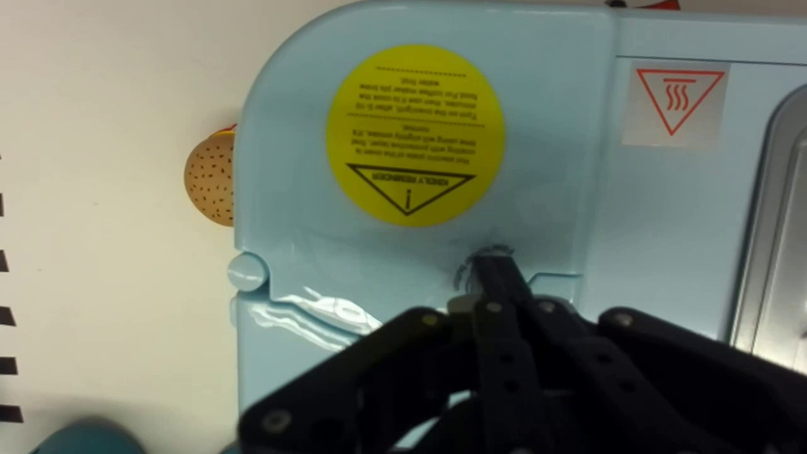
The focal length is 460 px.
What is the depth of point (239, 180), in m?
0.175
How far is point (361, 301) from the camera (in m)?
0.180
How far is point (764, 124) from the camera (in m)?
0.169
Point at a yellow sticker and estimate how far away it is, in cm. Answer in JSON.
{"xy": [415, 135], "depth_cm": 16.6}
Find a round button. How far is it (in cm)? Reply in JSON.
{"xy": [463, 273], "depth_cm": 17.7}
